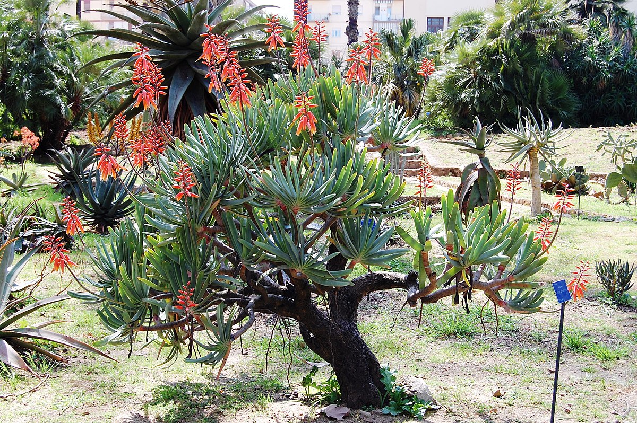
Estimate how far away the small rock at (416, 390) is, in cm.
343.4
